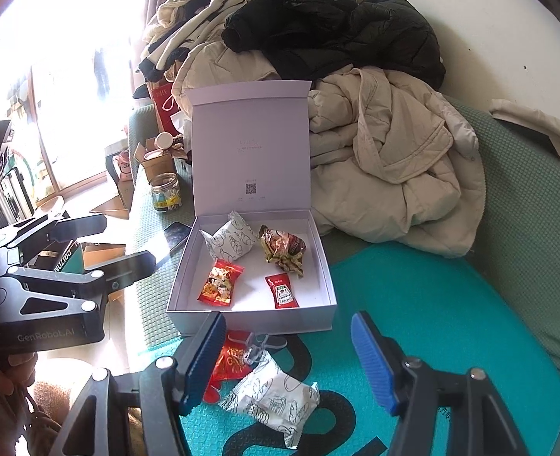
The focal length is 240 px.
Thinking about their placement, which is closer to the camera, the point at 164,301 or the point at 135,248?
the point at 164,301

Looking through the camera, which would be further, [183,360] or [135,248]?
[135,248]

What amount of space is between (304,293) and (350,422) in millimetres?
207

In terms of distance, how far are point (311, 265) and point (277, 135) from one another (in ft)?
0.817

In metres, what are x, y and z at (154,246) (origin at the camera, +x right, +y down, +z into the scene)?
(-0.261, 0.034, 0.446)

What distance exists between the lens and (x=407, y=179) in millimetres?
425

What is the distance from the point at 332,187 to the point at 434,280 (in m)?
0.276

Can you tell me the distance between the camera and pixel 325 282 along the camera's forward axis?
0.336 m

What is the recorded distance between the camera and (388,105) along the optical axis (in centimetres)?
41.5

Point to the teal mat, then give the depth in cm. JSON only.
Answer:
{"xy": [445, 314], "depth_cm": 32.1}

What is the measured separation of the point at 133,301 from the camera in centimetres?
35.0

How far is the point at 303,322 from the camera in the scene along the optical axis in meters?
0.294

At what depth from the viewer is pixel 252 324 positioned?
0.289 metres

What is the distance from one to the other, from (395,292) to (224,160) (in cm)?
39.1

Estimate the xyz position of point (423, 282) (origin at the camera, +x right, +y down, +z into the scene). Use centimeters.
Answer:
(26.9, 9.6, 37.9)

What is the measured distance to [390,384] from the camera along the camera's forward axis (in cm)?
6.4

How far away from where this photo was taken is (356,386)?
0.244 m

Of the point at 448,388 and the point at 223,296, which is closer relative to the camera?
the point at 448,388
